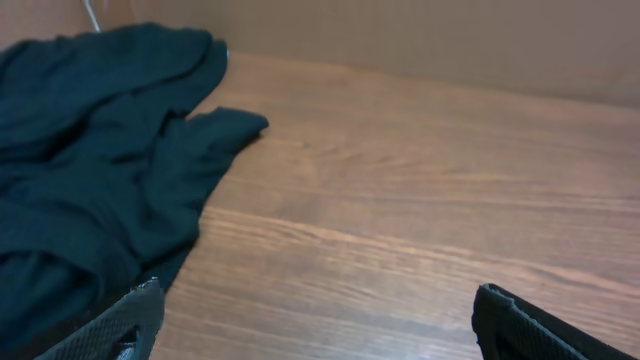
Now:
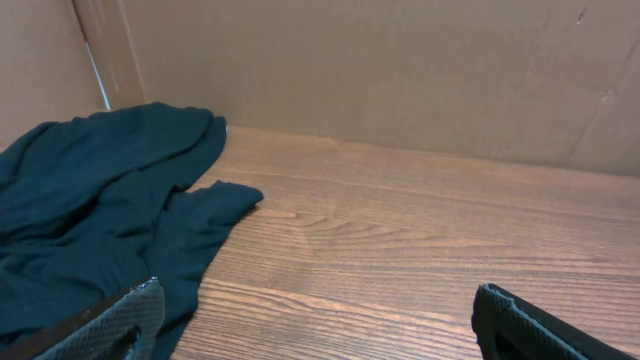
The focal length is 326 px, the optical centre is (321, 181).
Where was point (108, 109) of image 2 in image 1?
[97, 31]
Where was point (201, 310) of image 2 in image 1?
[203, 239]
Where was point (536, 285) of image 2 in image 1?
[562, 222]
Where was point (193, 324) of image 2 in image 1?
[195, 253]
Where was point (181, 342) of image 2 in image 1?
[183, 270]
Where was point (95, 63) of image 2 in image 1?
out of view
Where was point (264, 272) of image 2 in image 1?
[270, 202]
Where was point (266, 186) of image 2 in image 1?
[272, 113]
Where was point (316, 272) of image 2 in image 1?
[326, 203]
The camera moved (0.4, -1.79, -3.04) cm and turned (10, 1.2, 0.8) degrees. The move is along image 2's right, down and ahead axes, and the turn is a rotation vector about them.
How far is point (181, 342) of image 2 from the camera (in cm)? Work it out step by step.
Same point in image 1: (183, 270)
Lens distortion: small
Without the rotation = (183, 270) rotated by (-10, -1.2, -0.8) degrees = (167, 338)
Shift in x = 167 - 181 = -14 px
Pixels from centre = 167 - 321 = -154 px
Depth = (focal length * move right - pixels from centre * move ahead) / shift = (326 * 0.4 - (-154) * (-3.04)) / (-14) = (130.4 - 468.16) / (-14) = -337.76 / (-14) = 24.1 cm
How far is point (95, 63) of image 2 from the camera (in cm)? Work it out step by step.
Same point in image 1: out of view, so can't triangulate
Depth by eye ~ 60.0 cm
